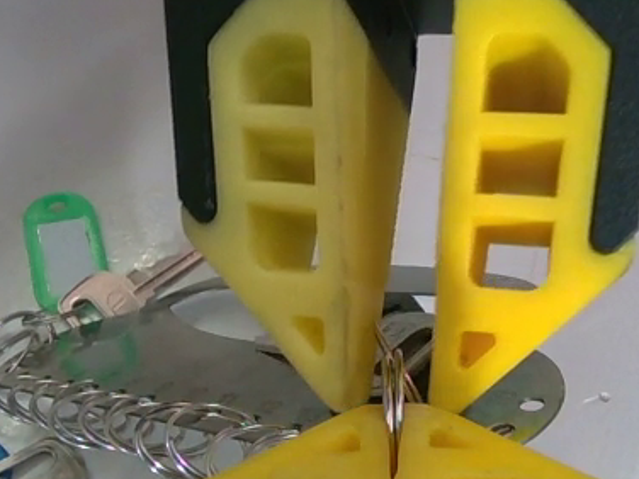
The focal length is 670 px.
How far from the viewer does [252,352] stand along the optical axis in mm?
150

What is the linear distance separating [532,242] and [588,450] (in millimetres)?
127

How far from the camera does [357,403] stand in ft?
0.345

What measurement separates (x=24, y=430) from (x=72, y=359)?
33mm

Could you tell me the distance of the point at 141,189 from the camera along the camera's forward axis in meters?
0.246

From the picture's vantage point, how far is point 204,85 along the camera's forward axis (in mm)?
95

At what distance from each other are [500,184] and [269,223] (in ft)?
0.114

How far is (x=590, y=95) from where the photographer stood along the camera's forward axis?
79 millimetres

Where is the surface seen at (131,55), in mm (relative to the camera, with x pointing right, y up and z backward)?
(-81, 81, -295)

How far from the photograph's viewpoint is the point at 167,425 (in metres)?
0.135

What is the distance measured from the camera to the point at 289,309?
0.326 feet

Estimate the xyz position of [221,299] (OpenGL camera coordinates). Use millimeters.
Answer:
(-31, -19, -219)

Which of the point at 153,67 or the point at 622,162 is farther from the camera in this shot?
the point at 153,67

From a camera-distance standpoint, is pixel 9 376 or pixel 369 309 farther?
pixel 9 376

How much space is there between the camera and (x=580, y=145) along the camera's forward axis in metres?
0.080

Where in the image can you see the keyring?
[206, 367]

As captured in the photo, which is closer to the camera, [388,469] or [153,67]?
[388,469]

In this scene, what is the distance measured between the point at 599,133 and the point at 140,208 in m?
0.189

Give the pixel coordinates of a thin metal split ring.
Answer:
(396,376)
